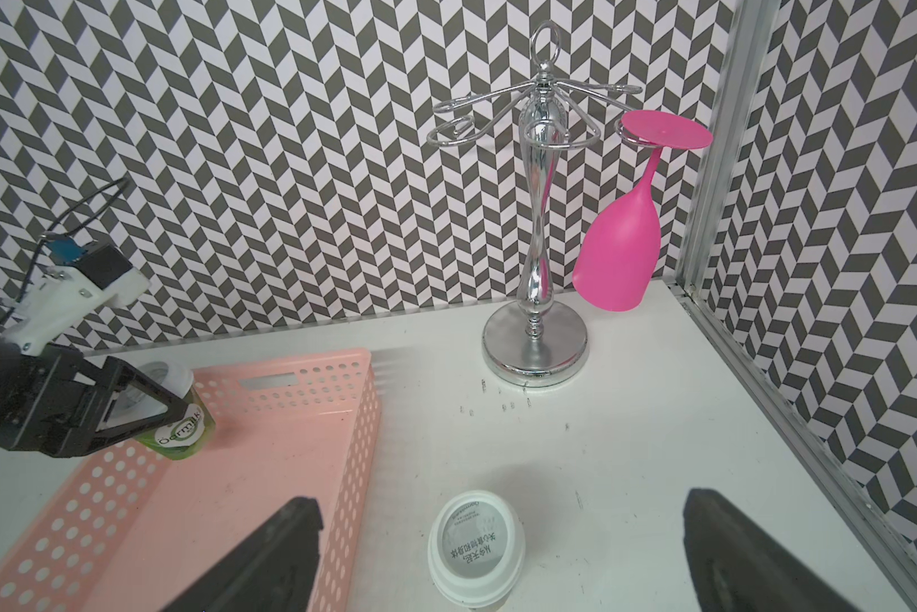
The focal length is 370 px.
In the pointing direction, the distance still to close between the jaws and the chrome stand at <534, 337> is 36.6 centimetres.
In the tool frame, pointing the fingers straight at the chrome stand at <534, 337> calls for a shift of 7.3 centimetres right and 19.1 centimetres down.
